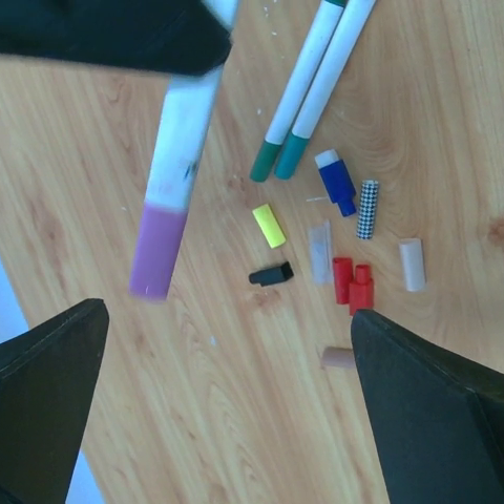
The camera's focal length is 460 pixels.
Question: Is the magenta cap located at (161, 231) located at the right of the gripper, in this picture?
Answer: Nope.

Question: My fingers vs the white pen located at (321, 88): how far apart, left to right? (Unit: millimetres)
Answer: Right: 51 mm.

Question: How much does the wrist need to advance for the fingertips to be even with the magenta cap located at (161, 231)? (Unit: millimetres)
Answer: 5 mm.

Question: Would the gripper have to move left or right to meet the small yellow pen cap located at (263, 214)?
Answer: Right.

